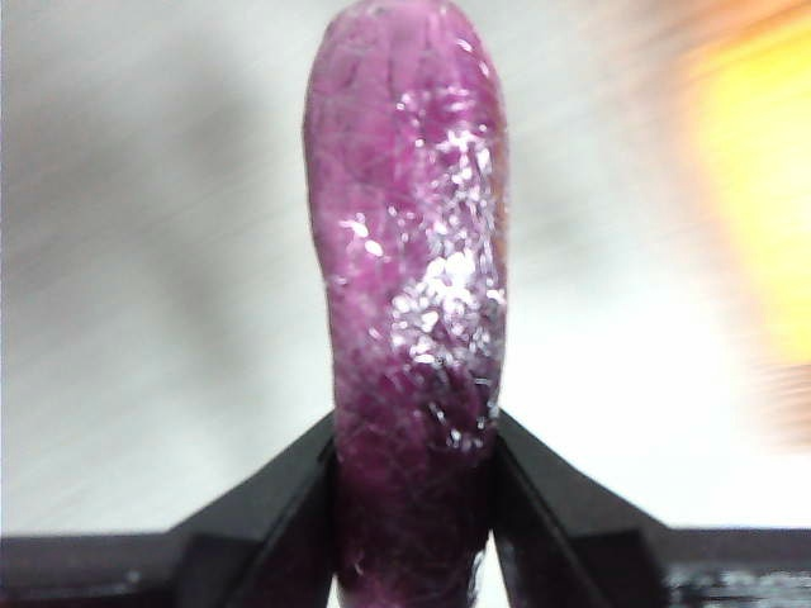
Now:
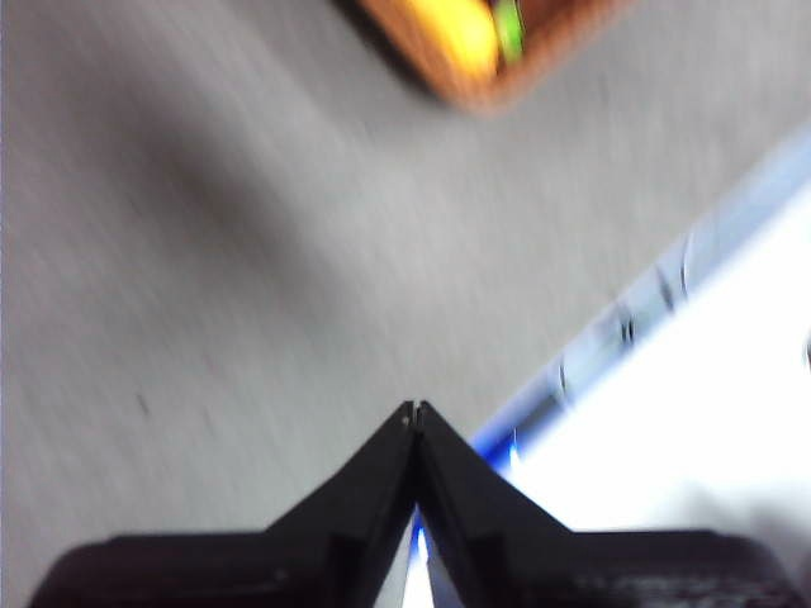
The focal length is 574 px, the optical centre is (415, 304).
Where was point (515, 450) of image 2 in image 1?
out of view
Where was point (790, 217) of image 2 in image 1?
out of view
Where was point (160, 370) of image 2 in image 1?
out of view
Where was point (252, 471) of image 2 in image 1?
out of view
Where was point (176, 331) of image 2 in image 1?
out of view
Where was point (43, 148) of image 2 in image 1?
out of view
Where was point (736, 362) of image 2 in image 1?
out of view
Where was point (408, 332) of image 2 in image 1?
out of view
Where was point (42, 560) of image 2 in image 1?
out of view
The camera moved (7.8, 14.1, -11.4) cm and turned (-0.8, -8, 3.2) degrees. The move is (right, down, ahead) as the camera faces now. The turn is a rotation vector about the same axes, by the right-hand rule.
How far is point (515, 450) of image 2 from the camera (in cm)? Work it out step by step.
Match in image 1: out of view, so can't triangulate
Depth by eye ≈ 38.4 cm
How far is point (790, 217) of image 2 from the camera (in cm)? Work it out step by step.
Match in image 1: out of view, so can't triangulate
Depth by eye ≈ 46.0 cm
